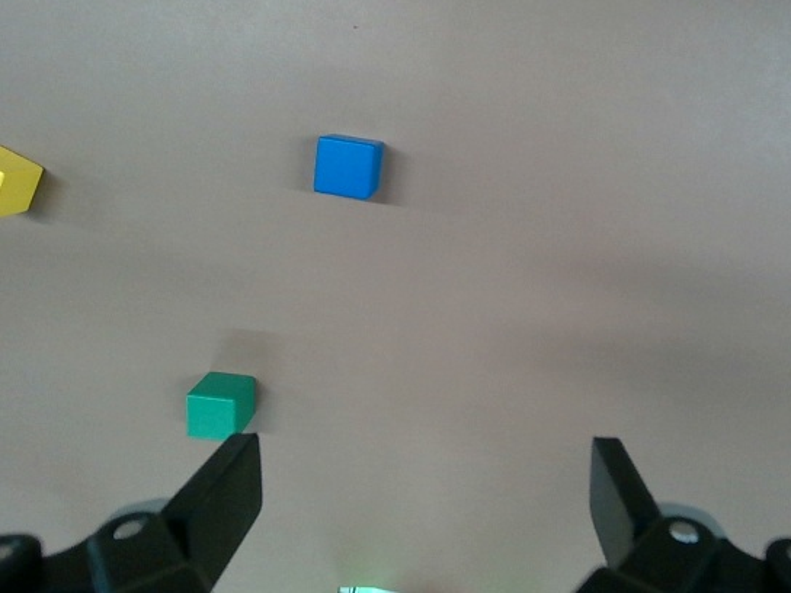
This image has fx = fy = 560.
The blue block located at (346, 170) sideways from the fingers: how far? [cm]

left: 9.2 cm

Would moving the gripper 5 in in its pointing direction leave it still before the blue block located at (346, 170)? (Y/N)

Y

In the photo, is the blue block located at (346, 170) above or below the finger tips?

above

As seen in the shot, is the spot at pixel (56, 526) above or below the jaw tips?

below

